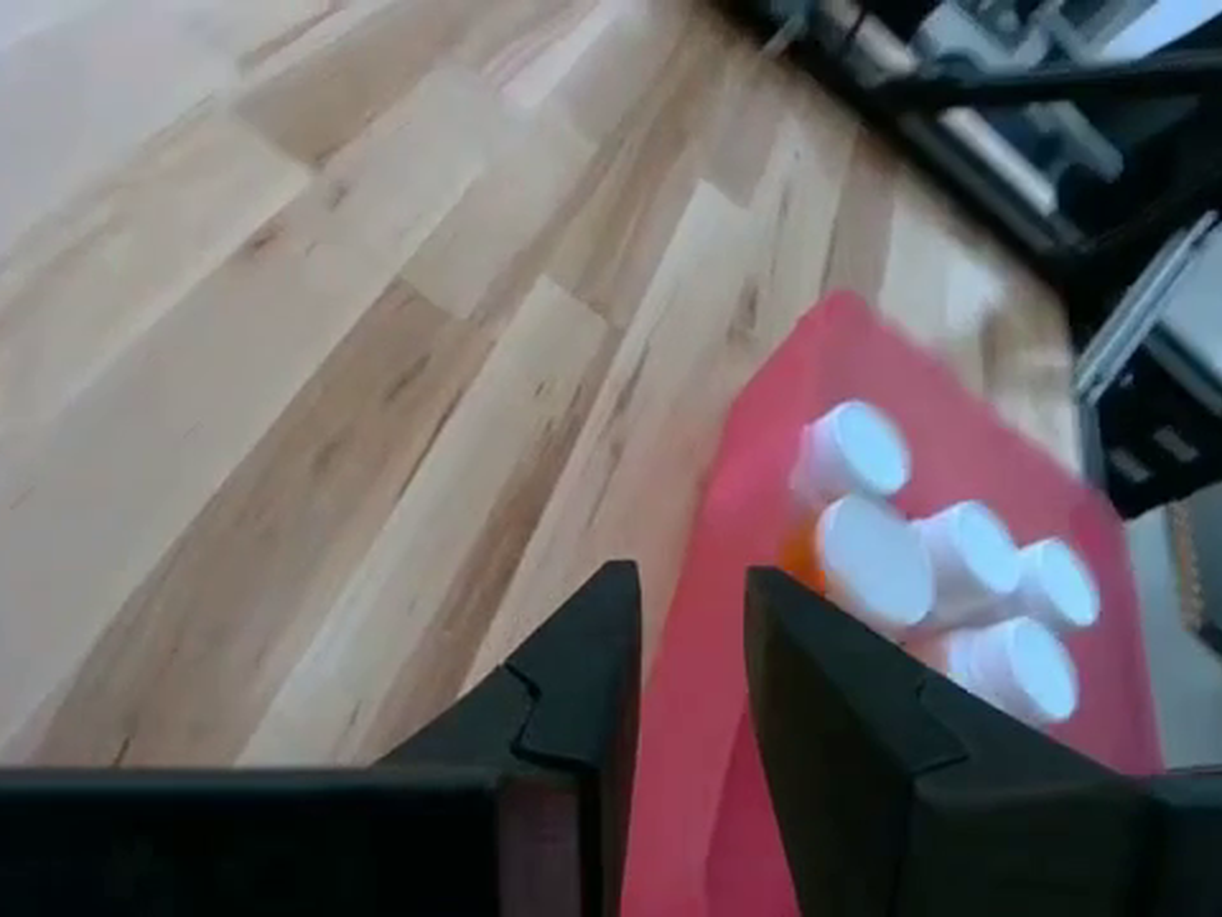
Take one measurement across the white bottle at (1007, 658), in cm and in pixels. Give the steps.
Actual size ≈ 4.4 cm
Edges: (958, 631), (1076, 697)
Apparent size = √((1076 - 958)² + (697 - 631)²) = 135 px
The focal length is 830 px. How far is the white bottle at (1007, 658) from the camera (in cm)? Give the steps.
Depth = focal length × actual size / apparent size = 830 × 4.4 / 135 = 27.1 cm
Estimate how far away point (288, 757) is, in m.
0.210
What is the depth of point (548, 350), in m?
0.326
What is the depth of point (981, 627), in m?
0.294
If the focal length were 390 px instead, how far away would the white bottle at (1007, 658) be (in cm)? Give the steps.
Depth = focal length × actual size / apparent size = 390 × 4.4 / 135 = 12.7 cm
